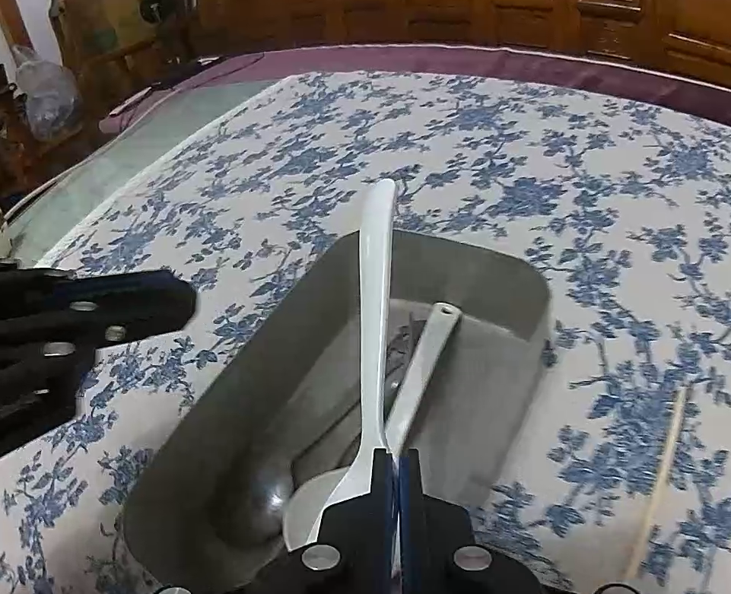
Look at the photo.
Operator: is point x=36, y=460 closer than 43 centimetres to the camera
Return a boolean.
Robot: true
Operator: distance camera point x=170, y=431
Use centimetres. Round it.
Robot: ~26 centimetres
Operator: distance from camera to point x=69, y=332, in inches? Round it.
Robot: ~4 inches
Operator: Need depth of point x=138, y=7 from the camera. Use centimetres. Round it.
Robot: ~143 centimetres
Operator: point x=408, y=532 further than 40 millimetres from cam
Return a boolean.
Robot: true
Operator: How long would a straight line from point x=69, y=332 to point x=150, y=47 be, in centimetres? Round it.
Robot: ~185 centimetres
